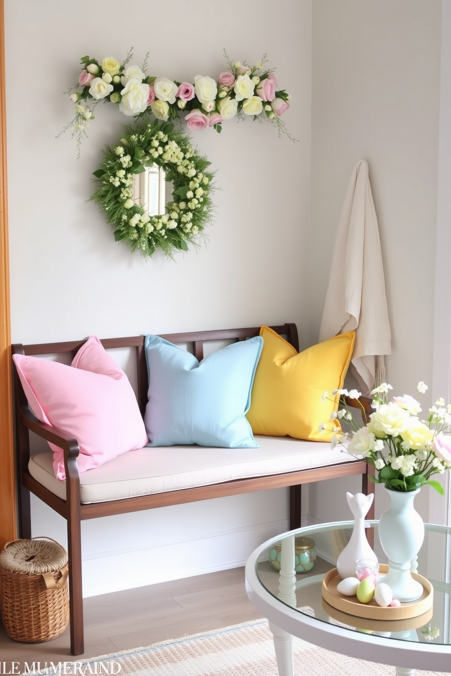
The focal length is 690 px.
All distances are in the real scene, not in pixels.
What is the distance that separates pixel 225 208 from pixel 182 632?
1.82 meters

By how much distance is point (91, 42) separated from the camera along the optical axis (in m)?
2.84

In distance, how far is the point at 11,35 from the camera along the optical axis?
268 centimetres

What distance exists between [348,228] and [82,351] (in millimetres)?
1290

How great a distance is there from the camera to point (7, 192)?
265 cm

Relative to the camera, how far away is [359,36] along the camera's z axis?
306 centimetres

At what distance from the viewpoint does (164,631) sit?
257 cm

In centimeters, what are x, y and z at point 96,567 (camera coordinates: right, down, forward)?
(-54, 97, 292)

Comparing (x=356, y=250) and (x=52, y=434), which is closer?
(x=52, y=434)

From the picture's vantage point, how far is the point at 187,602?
9.25 feet

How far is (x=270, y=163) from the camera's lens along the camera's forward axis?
10.9 ft

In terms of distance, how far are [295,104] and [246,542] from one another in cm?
212

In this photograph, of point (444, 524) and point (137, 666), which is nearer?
point (137, 666)

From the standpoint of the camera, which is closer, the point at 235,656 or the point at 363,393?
the point at 235,656

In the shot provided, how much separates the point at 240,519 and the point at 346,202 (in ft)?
5.10

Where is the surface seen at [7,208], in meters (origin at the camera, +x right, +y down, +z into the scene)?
(-0.84, -0.50, 2.66)

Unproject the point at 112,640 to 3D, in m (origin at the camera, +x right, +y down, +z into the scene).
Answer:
(-0.41, 1.09, 2.50)

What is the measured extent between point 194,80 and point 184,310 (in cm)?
100

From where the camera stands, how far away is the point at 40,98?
2.75 metres

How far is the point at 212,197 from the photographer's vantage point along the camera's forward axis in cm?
317

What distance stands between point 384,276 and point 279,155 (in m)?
0.82

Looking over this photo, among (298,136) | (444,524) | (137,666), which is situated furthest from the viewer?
(298,136)

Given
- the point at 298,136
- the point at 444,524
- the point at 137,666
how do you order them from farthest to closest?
the point at 298,136 > the point at 444,524 > the point at 137,666
